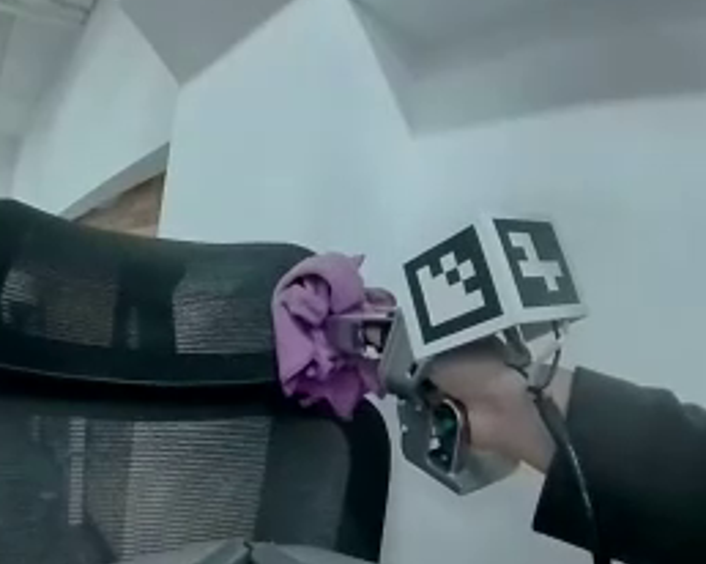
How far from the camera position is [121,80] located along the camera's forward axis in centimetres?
127.5

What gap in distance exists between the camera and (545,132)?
0.50 m

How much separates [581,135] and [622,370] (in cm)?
26.4

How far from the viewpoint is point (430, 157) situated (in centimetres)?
60.0

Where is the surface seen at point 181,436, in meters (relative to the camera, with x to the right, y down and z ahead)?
(-0.161, 0.149, 0.352)

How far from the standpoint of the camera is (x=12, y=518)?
0.739 feet

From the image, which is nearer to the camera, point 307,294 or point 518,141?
point 307,294

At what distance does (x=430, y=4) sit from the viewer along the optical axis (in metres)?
0.54

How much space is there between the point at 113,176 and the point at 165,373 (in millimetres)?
1119

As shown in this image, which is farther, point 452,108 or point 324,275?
point 452,108

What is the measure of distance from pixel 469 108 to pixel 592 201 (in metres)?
0.21

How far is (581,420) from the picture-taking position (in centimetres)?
21.8

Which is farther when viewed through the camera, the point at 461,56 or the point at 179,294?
the point at 461,56

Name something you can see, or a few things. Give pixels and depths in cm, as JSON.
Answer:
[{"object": "backrest", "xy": [94, 499], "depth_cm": 28.2}]

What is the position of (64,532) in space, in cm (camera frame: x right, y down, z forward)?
(-24.3, 21.8, 25.5)

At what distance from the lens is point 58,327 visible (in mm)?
270

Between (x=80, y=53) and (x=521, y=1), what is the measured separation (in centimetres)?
251.1

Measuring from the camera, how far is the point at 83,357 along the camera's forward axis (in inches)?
11.07
